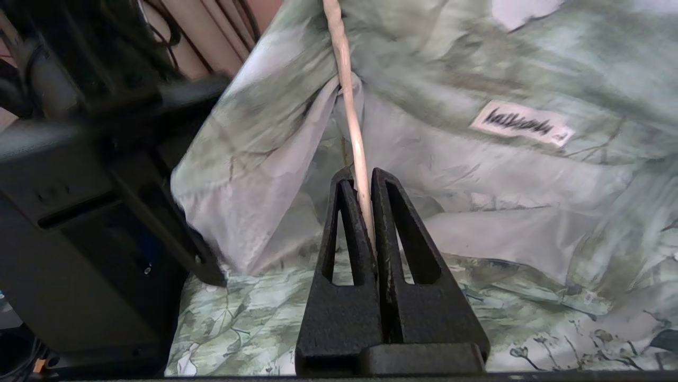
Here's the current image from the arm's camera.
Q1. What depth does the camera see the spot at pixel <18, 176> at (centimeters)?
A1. 14.5 cm

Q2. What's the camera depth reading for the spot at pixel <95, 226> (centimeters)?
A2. 31.1 cm

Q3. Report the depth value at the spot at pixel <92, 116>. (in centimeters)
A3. 15.4 cm

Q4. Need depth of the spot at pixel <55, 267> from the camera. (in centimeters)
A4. 29.6 cm

